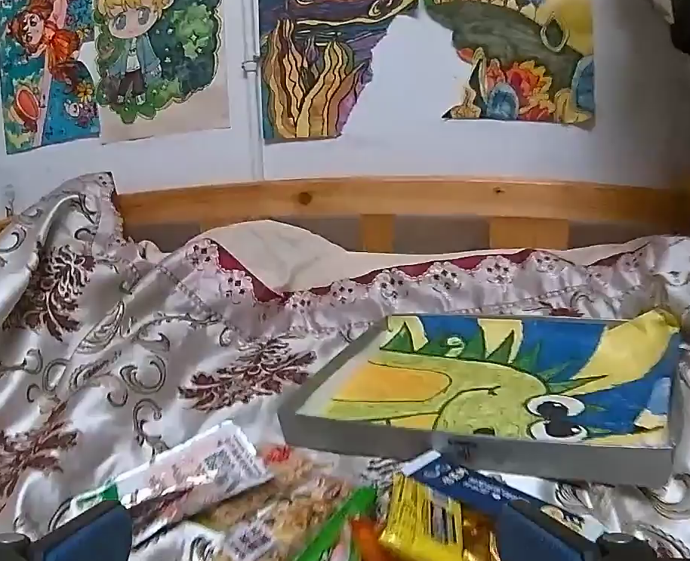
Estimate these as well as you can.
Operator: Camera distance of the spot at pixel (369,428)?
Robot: roughly 18.5 inches
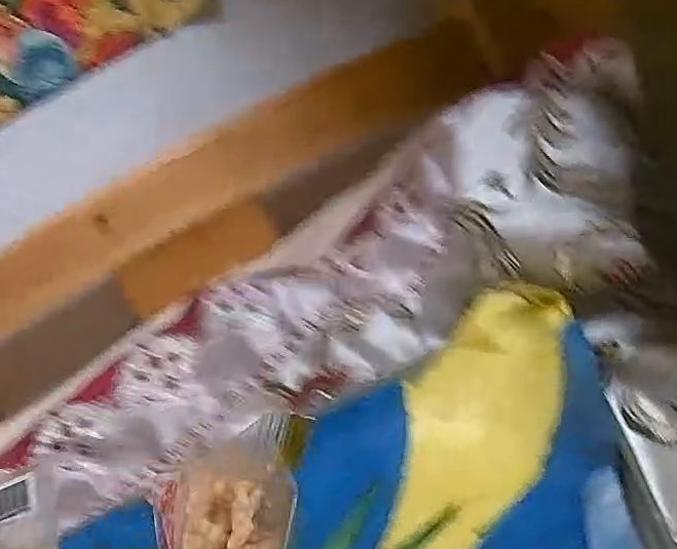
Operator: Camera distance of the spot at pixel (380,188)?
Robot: roughly 20.7 inches
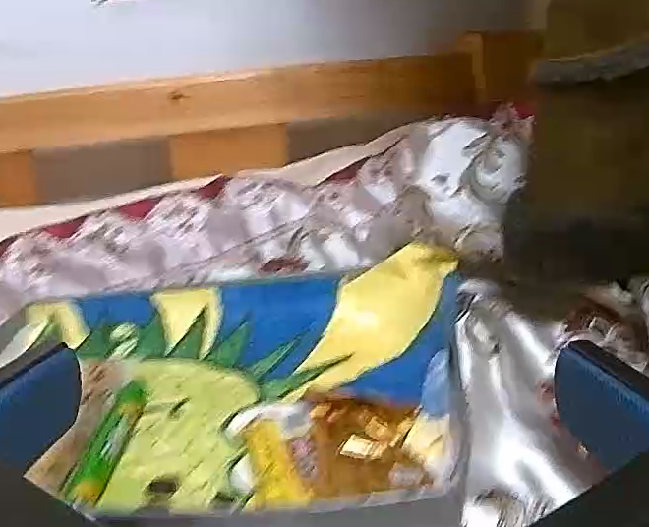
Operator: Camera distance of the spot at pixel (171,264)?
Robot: roughly 25.1 inches
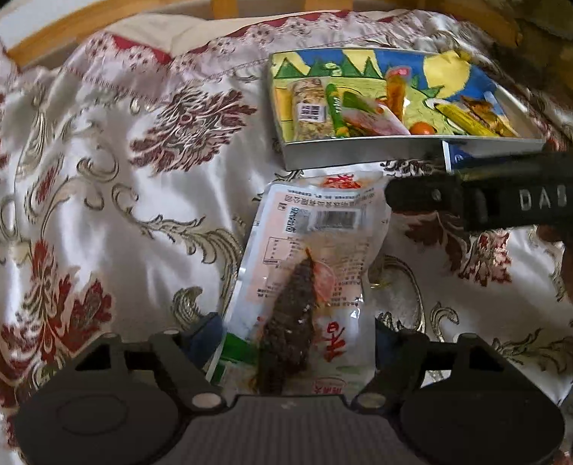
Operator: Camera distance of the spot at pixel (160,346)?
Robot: roughly 3.3 inches
